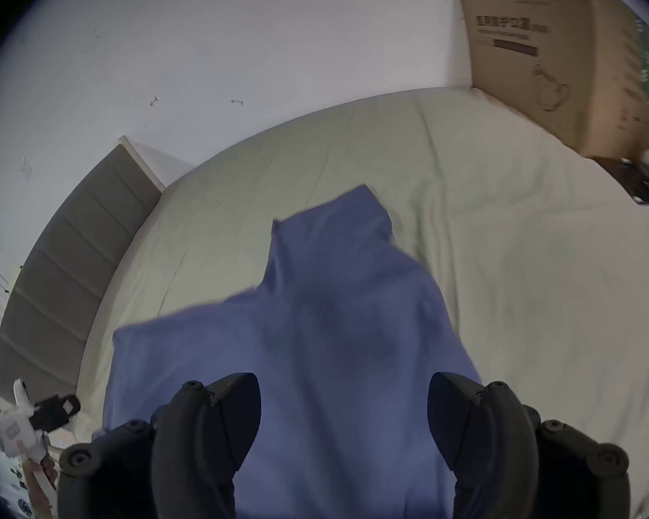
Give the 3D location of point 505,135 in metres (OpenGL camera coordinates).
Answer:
(0.385, 0.282, -0.353)

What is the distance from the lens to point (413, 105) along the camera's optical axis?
0.555 m

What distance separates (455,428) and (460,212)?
0.281m

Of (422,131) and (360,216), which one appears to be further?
(422,131)

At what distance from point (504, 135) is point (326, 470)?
0.640 metres

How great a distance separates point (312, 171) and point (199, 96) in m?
0.726

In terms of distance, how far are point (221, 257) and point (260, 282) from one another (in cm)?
12.7

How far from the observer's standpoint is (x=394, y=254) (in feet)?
0.837

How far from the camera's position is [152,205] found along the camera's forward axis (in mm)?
907

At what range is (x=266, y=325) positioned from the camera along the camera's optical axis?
256mm

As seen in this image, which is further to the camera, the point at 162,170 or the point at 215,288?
the point at 162,170

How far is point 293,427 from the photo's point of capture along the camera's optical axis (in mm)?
179

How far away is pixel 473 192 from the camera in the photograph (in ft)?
0.933

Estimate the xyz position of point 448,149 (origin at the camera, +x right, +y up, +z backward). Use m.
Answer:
(0.229, 0.214, -0.368)

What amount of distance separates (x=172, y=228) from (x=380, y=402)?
0.671m

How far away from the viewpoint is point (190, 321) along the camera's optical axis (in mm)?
310

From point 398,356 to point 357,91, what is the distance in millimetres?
897

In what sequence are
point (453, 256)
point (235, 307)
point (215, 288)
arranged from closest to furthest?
point (453, 256), point (235, 307), point (215, 288)

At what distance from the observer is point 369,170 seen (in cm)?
39.3

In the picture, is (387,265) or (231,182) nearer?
(387,265)

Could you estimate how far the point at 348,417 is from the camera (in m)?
0.171

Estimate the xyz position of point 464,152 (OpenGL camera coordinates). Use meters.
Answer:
(0.254, 0.205, -0.349)

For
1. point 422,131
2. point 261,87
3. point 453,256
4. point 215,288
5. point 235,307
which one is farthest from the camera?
point 261,87
